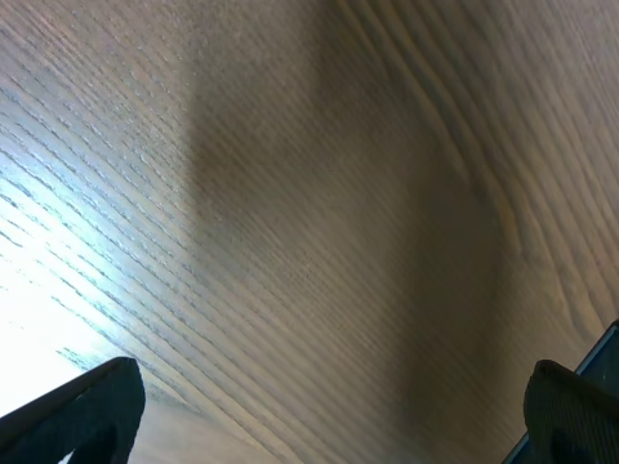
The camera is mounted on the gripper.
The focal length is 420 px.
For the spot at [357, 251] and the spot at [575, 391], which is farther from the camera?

The spot at [357, 251].

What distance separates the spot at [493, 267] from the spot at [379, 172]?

98 millimeters.

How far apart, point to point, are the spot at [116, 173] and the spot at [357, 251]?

117 millimeters.

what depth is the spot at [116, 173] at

176 millimeters.

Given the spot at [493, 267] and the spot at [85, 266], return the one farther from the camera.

The spot at [493, 267].

